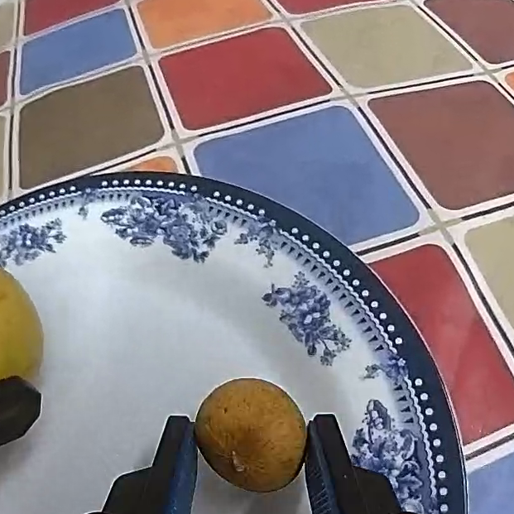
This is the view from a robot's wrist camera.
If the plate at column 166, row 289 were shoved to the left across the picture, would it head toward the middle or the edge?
the edge

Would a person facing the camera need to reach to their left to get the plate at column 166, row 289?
no

